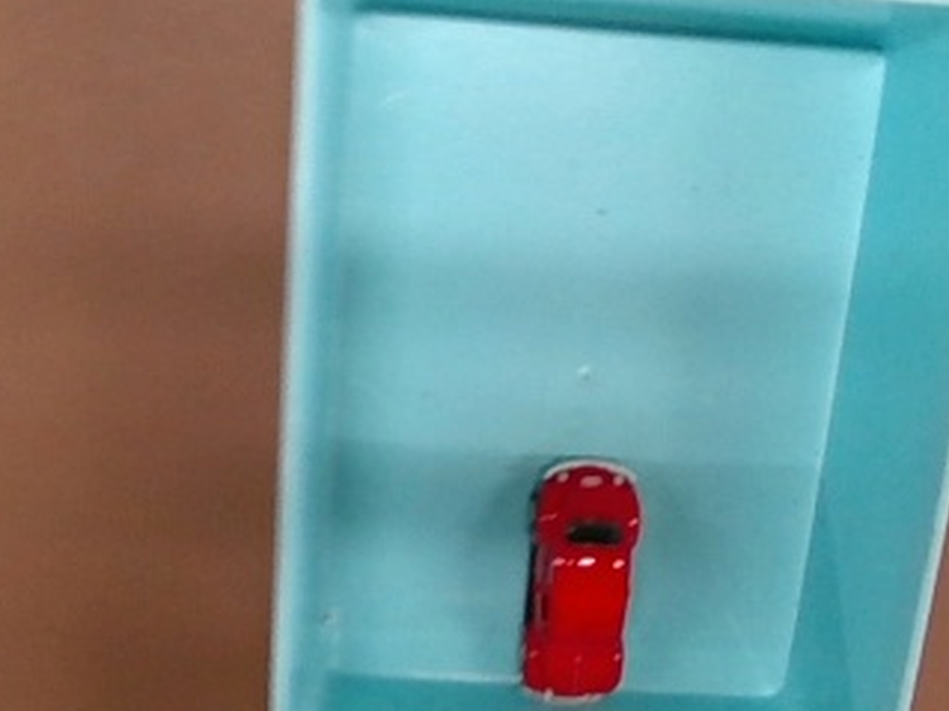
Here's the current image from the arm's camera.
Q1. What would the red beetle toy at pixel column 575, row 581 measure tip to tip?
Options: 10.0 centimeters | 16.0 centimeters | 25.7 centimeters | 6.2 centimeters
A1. 10.0 centimeters

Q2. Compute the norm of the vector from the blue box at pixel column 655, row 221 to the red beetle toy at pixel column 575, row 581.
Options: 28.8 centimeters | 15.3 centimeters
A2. 15.3 centimeters

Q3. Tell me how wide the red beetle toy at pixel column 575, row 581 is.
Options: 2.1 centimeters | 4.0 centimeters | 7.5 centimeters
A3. 4.0 centimeters

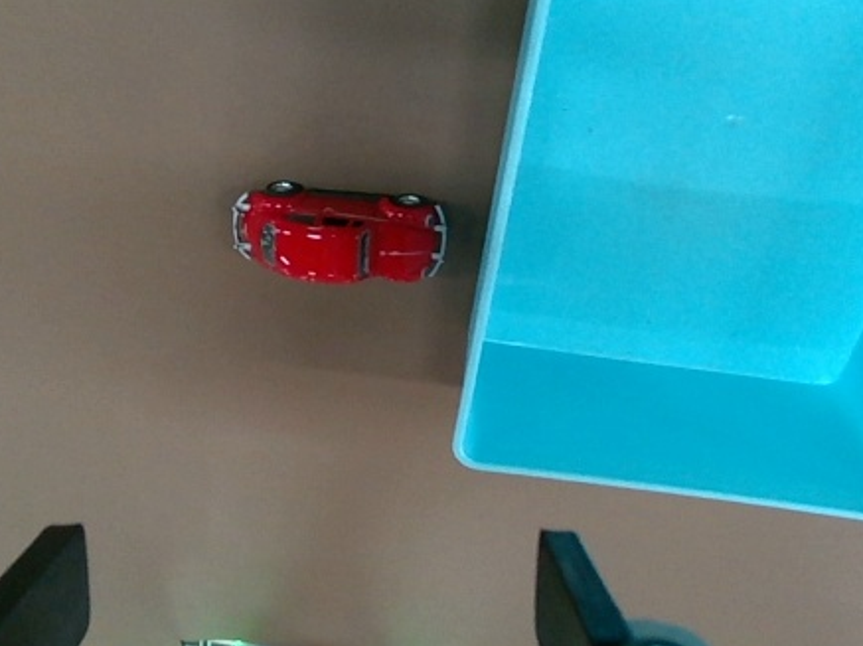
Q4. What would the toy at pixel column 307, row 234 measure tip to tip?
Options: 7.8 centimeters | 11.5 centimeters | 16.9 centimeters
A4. 11.5 centimeters

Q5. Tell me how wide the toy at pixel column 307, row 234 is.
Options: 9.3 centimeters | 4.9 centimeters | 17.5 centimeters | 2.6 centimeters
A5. 4.9 centimeters

